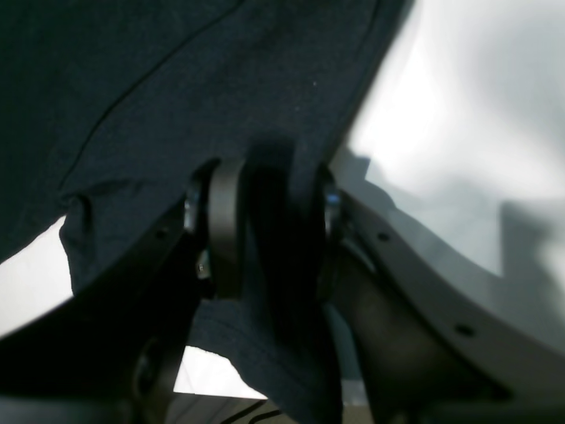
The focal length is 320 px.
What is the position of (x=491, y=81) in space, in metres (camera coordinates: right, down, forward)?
(0.052, -0.032, 0.081)

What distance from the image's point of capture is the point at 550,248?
0.276 ft

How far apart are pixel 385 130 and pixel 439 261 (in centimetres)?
4.2

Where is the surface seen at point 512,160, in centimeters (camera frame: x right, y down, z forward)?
(5.8, -1.3, 8.3)

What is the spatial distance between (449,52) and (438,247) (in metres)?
0.05

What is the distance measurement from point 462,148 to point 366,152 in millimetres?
25

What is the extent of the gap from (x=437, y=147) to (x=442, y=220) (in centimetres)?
2.1

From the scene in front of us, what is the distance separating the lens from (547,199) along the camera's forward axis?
8.2 cm

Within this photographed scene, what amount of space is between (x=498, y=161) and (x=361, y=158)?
0.04 metres

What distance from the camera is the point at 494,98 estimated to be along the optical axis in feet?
0.27

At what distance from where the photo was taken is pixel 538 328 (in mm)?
91

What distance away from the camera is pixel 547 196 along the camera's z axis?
82 mm

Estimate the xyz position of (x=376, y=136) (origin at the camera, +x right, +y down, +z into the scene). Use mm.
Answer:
(28, -23, 98)

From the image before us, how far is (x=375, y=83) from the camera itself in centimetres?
9.3

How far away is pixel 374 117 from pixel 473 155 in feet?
0.09

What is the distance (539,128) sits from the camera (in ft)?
0.26

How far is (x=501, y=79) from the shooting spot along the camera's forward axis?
80mm

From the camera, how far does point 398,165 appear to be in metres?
0.10
